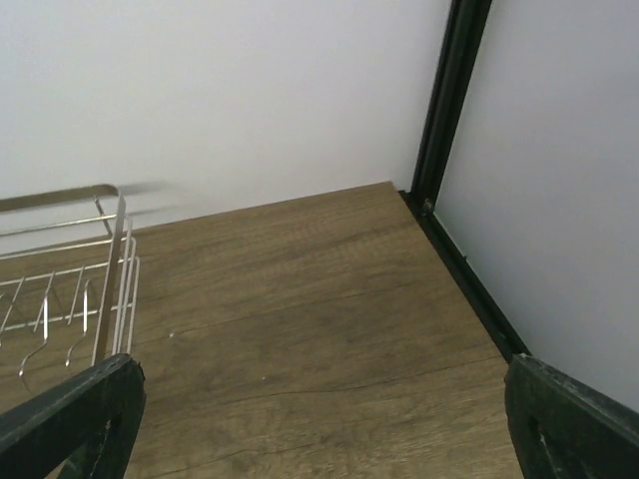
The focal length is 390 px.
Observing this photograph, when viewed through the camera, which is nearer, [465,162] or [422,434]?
[422,434]

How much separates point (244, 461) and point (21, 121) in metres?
0.368

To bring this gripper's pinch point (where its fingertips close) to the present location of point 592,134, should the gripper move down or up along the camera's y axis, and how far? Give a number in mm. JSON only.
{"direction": "up", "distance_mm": 116}

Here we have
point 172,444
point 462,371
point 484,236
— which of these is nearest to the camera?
point 172,444

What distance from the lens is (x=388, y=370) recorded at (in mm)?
354

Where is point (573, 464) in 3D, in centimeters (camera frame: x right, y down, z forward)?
(5.1, 4.5, 7.7)

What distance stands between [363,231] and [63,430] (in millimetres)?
426

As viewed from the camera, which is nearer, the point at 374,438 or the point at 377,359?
the point at 374,438

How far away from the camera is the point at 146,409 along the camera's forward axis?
0.332 metres

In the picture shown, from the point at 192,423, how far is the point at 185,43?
0.337 m

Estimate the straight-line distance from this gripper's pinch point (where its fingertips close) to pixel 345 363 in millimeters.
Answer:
277

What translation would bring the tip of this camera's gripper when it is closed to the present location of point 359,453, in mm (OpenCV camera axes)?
(32, 135, 211)

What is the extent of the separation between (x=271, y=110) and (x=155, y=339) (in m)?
0.267

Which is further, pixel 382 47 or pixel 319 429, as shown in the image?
pixel 382 47

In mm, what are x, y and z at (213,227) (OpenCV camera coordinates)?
(-130, -15, 487)

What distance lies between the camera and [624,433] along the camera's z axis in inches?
2.33

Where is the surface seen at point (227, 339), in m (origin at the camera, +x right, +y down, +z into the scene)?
(-0.088, 0.098, 0.378)

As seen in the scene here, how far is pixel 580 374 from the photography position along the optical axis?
35.3 centimetres

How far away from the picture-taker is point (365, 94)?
0.443 meters

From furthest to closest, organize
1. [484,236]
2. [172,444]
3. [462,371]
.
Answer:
[484,236]
[462,371]
[172,444]

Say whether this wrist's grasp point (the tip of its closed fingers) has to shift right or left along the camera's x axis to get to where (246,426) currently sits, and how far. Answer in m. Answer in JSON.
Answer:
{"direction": "left", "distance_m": 0.061}

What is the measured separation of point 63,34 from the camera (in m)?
0.326

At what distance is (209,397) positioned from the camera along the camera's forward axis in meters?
0.339

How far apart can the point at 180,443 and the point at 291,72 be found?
360 mm

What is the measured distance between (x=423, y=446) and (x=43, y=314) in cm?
39.0

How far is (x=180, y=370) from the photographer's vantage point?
35.6 cm

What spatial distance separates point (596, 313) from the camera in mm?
325
